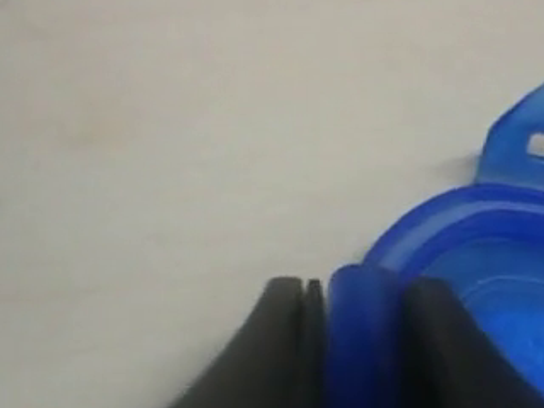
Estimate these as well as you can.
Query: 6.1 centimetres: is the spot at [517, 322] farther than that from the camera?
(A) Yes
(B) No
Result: A
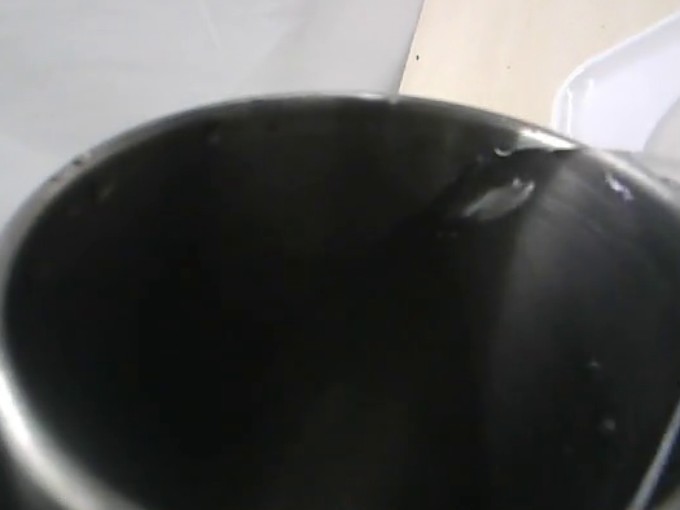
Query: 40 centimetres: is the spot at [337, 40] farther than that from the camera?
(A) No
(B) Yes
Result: B
